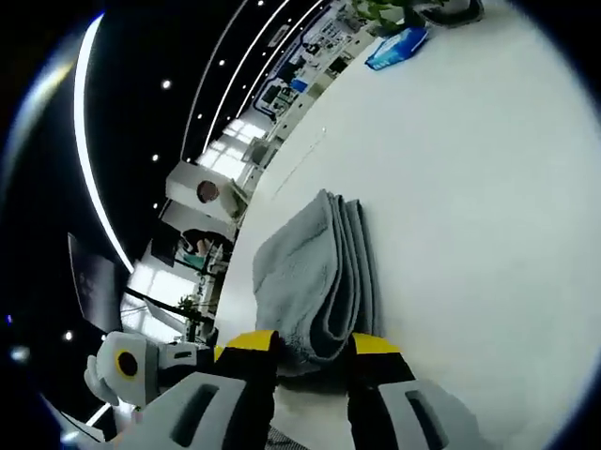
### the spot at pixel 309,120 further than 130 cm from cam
no

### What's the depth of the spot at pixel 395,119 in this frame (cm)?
The depth is 20.8 cm.

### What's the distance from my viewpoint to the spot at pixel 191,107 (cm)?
286.8 cm from the camera.

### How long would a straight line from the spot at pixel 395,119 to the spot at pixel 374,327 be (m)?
~0.245 m

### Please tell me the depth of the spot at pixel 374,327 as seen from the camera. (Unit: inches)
5.0 in or so.

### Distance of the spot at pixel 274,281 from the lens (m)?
The depth is 0.192 m.

